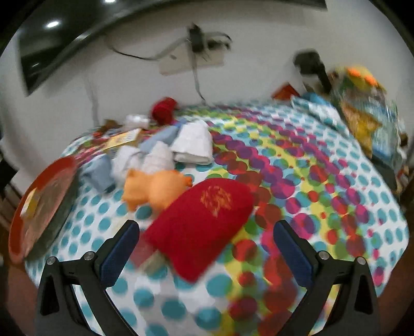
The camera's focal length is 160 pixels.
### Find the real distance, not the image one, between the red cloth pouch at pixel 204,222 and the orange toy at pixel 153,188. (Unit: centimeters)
~7.0 cm.

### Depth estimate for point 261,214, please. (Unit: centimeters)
~16.6 cm.

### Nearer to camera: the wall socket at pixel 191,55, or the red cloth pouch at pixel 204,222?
The red cloth pouch.

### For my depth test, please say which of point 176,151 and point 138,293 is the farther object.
Point 176,151.

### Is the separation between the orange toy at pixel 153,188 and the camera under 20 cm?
Yes.

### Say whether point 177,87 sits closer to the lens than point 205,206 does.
No.

